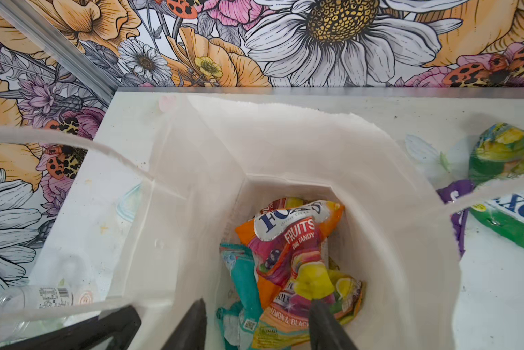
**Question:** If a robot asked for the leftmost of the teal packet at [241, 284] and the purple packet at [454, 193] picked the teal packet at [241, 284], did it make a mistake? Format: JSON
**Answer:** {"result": "no"}

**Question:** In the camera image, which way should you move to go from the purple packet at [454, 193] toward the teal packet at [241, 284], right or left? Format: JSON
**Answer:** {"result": "left"}

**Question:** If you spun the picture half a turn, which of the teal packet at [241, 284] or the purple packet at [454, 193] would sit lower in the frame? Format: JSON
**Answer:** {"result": "the purple packet"}

